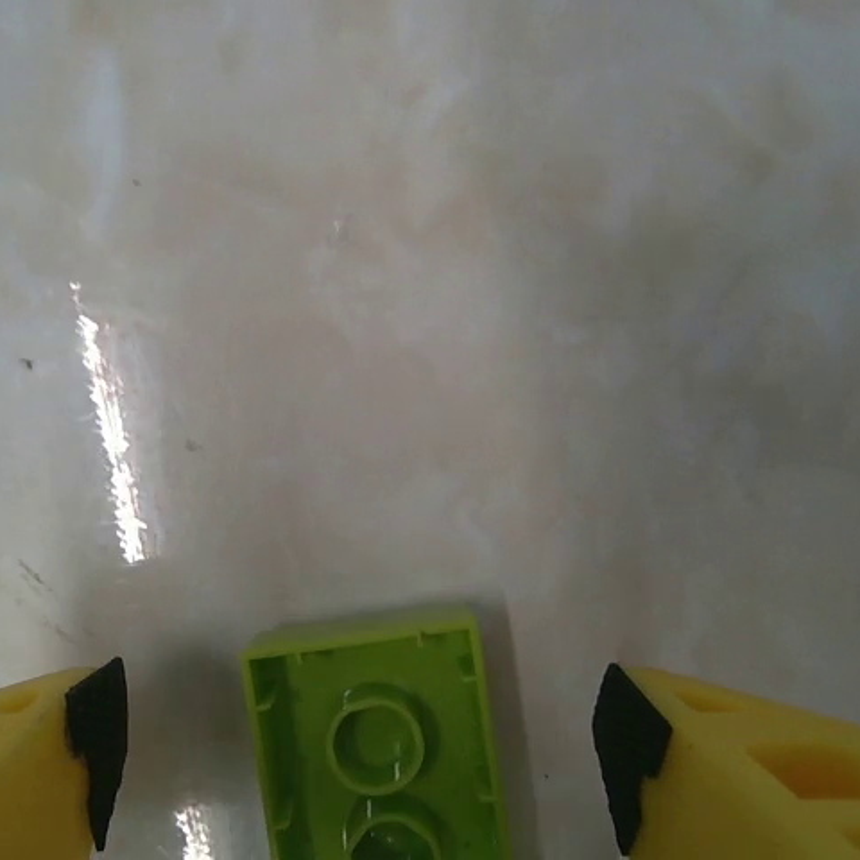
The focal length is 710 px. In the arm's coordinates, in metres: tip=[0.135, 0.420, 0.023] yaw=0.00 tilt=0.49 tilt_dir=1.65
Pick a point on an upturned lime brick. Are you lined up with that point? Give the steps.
Upturned lime brick: pixel (377, 735)
Where the gripper would land: (362, 679)
Gap right in the image ≈ 0.003 m
Gap up in the image ≈ -0.009 m
Image right, in the arm's axes = (cos(yaw), sin(yaw)) = (cos(0.00), sin(0.00)) = (1.000, 0.000)
Image up, in the arm's axes = (-sin(yaw), cos(yaw)) = (0.000, 1.000)
Move = gap right · image right + gap up · image up = 0.003 · (1.000, 0.000) + (-0.009) · (0.000, 1.000) = (0.003, -0.009) m
New position = tip + move = (0.135, 0.420) + (0.003, -0.009) = (0.138, 0.411) m
Length of the move = √(0.003² + (-0.009)²) = 0.009 m
Lined up (within 0.02 m)? 0.009 < 0.02, so yes
